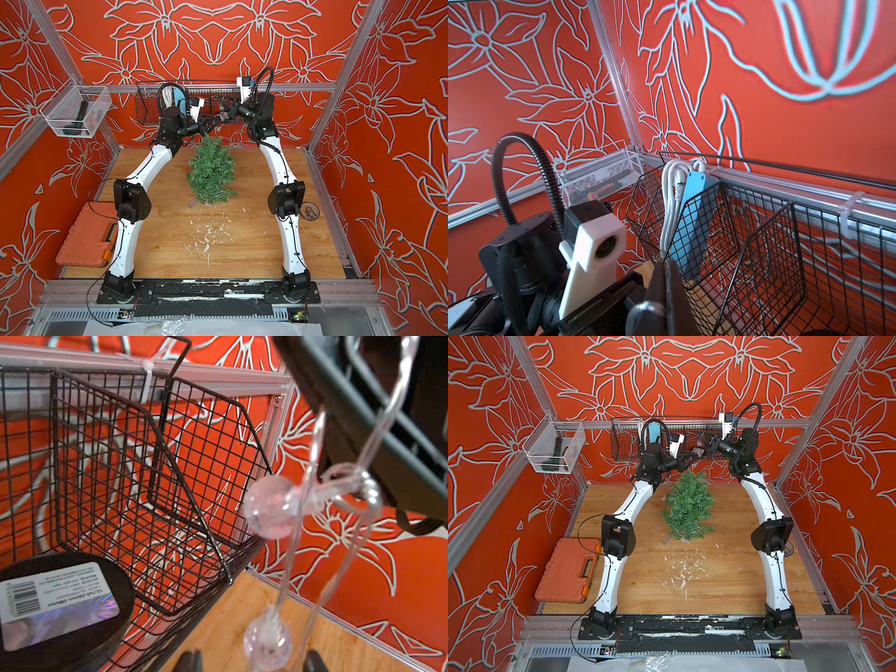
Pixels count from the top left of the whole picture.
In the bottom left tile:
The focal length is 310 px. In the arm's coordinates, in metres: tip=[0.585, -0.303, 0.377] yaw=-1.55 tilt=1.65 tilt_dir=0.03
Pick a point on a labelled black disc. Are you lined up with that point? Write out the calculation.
Labelled black disc: pixel (44, 620)
Spot straight below the gripper: (254, 665)
Gap right in the picture ≈ -0.100 m
Gap up in the picture ≈ 0.060 m
Picture right, in the arm's axes = (cos(yaw), sin(yaw)) = (cos(-1.55), sin(-1.55)) = (0.021, -1.000)
Picture up, in the arm's axes = (-sin(yaw), cos(yaw)) = (1.000, 0.021)
Move = gap right × picture right + gap up × picture up = -0.100 × (0.021, -1.000) + 0.060 × (1.000, 0.021) = (0.058, 0.101) m
Goal = tip + move = (0.585, -0.303) + (0.058, 0.101) = (0.643, -0.202) m
Length of the move = √(0.058² + 0.101²) = 0.116 m
Lined up (within 0.02 m)? 0.116 ≥ 0.02, so no
